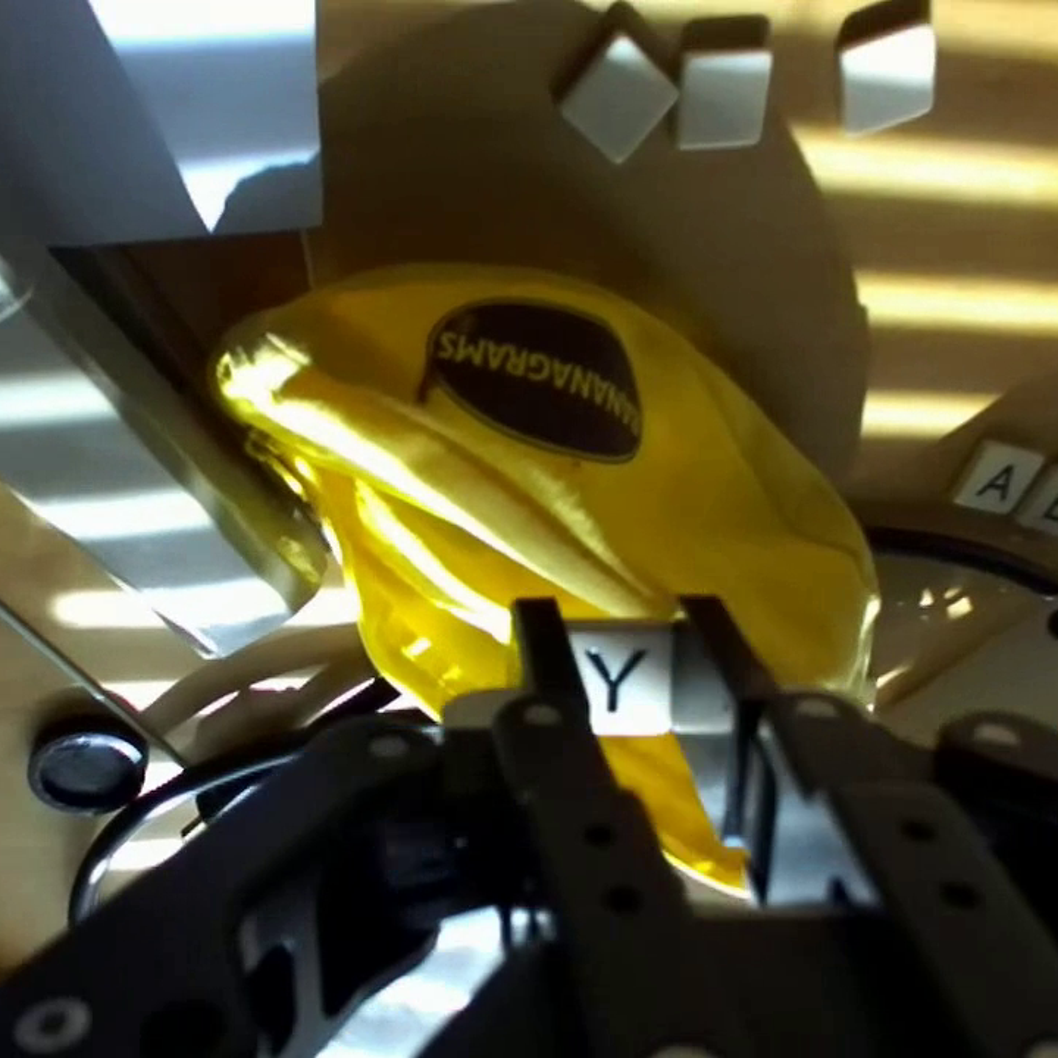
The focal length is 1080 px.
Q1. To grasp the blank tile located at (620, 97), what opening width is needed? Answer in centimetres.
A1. 2

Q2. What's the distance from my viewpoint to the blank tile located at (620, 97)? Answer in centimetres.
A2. 22

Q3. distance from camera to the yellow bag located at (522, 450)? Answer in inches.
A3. 8

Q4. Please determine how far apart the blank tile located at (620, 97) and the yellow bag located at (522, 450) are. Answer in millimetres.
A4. 75

